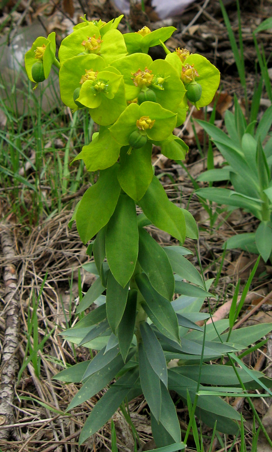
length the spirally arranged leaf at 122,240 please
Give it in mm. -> About 41 millimetres.
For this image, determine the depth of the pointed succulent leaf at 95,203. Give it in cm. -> Its depth is about 28.2 centimetres.
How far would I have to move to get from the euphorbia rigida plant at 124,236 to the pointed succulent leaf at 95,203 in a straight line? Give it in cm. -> 2.0 centimetres
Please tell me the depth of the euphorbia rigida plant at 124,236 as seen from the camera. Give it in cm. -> 28.3 centimetres, roughly.
